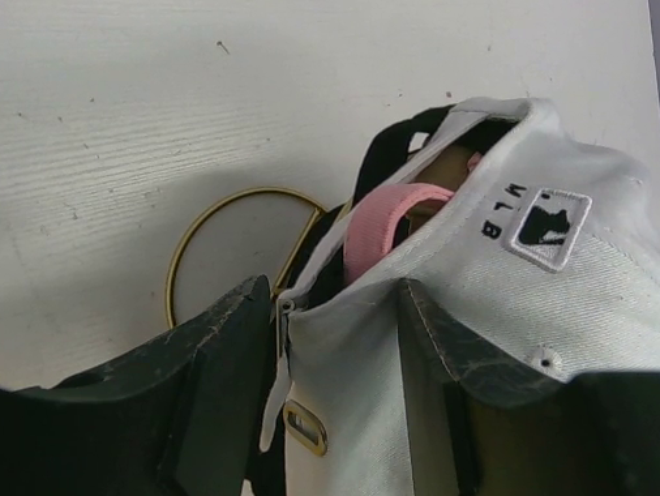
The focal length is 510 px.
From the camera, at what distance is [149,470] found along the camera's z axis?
0.069 metres

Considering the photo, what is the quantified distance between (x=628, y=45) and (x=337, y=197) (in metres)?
0.465

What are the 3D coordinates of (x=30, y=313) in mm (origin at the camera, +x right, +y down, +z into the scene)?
(-162, 35, 282)

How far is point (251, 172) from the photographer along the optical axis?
0.345m

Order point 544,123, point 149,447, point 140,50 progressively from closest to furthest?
point 149,447 → point 544,123 → point 140,50

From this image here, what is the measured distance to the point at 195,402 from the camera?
87 mm

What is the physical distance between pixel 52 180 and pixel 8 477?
10.77 inches

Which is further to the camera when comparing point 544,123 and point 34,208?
point 34,208

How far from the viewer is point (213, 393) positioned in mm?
98

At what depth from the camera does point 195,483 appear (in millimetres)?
88

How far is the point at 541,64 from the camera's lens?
50.8 centimetres

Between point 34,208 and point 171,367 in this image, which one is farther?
point 34,208

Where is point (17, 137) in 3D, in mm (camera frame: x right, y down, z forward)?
(-166, -59, 274)

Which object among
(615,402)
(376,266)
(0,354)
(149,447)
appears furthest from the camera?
(0,354)

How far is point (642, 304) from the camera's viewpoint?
0.449ft

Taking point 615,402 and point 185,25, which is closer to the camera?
point 615,402

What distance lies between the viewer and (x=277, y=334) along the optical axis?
152 millimetres

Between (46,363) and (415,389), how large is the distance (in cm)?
25.1

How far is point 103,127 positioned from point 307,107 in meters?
0.137

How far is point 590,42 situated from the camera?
553mm

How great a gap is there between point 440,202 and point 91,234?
0.221 metres

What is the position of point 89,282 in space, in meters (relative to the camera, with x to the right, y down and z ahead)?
(-0.137, 0.020, 0.297)

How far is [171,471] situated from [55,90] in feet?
0.885
